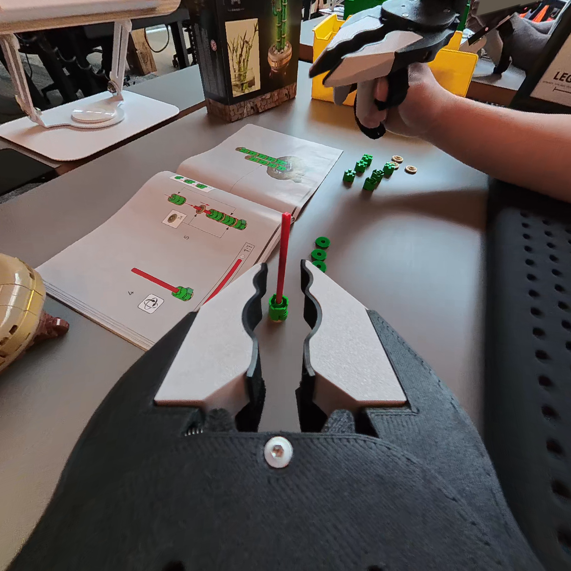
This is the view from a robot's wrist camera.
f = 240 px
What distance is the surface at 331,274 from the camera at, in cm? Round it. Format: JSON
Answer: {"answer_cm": 24}
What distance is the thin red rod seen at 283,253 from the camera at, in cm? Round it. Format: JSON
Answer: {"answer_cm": 15}
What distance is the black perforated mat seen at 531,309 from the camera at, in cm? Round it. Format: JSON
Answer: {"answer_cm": 21}
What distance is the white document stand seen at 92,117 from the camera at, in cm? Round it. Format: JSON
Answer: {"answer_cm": 37}
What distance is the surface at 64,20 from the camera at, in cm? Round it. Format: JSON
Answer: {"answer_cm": 26}
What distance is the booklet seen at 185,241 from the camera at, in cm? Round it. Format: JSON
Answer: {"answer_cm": 25}
